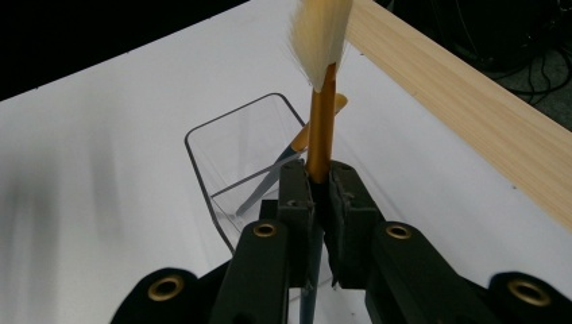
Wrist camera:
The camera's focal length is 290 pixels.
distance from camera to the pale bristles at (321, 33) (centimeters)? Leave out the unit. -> 8.2
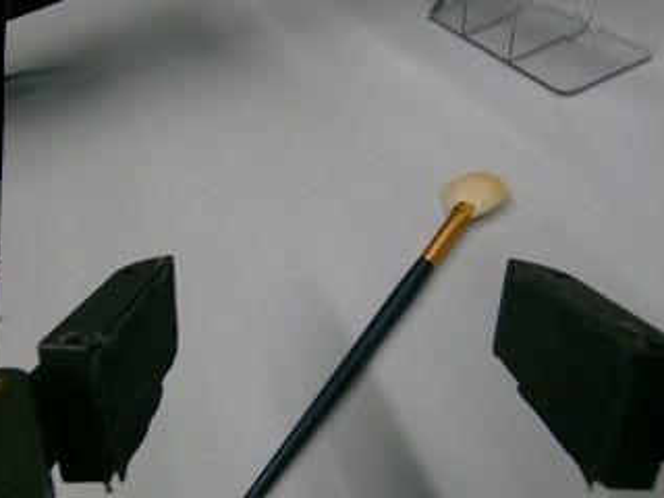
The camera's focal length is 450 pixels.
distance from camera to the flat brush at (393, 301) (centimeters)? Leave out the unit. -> 17.5
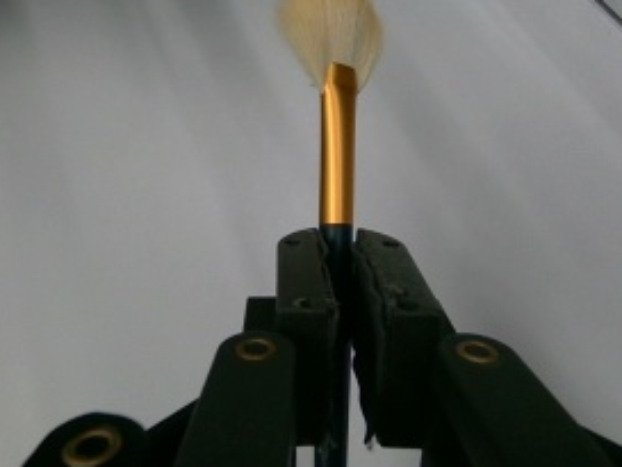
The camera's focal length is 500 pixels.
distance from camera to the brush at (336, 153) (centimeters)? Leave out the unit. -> 8.9
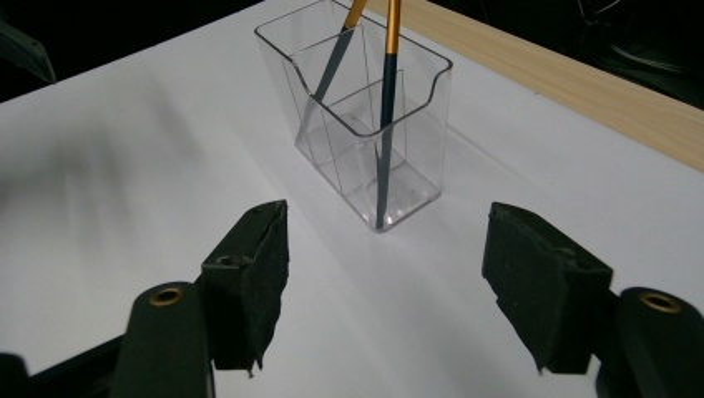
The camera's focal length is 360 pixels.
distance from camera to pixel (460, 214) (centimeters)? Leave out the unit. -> 24.4
